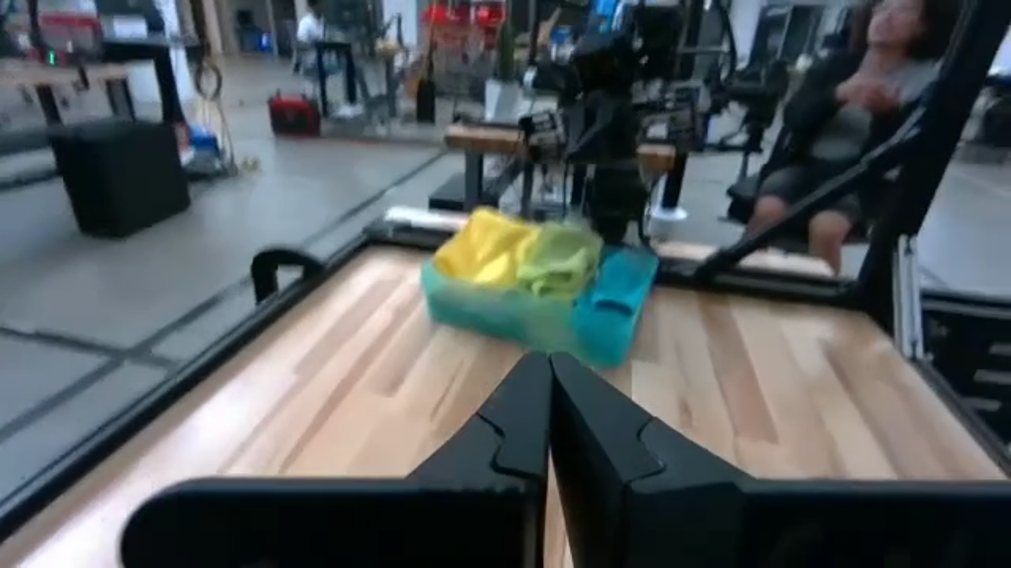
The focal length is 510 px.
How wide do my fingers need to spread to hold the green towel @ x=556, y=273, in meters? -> Approximately 0.082 meters
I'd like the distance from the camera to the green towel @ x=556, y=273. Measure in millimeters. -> Approximately 593 millimeters
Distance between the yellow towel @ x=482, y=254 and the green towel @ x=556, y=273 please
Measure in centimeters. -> Approximately 11.0 centimeters
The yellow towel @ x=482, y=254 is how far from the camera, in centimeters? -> Approximately 65.3 centimeters
